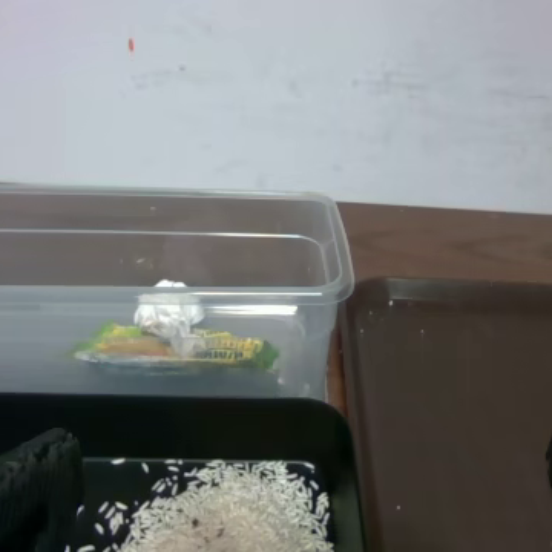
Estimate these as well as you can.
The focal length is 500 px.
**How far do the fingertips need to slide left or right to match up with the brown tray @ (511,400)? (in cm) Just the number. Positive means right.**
+13.4

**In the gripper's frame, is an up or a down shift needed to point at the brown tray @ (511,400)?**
down

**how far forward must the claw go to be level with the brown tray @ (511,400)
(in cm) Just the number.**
19.5

